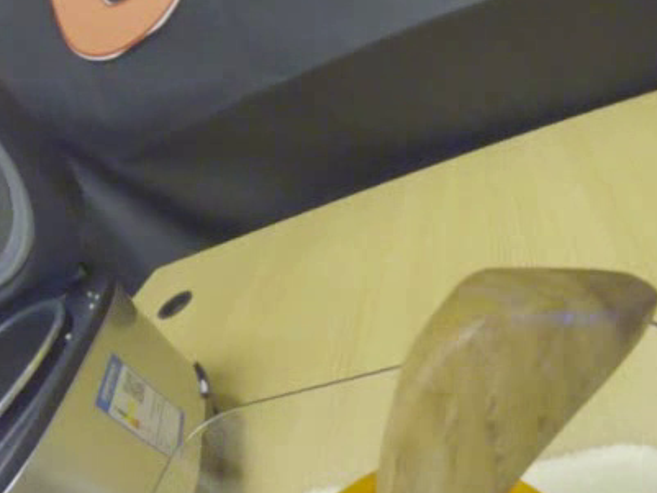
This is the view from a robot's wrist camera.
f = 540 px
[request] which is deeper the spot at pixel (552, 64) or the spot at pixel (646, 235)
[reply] The spot at pixel (552, 64) is more distant.
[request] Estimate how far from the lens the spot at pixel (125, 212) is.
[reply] Roughly 89.9 centimeters.
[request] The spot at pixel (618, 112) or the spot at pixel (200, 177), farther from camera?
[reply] The spot at pixel (200, 177) is further away.
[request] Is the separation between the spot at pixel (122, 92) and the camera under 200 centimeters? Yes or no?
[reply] yes
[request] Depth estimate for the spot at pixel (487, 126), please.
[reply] It's about 61.1 centimeters away.
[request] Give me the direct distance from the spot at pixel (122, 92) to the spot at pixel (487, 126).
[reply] Close to 53.7 centimeters.
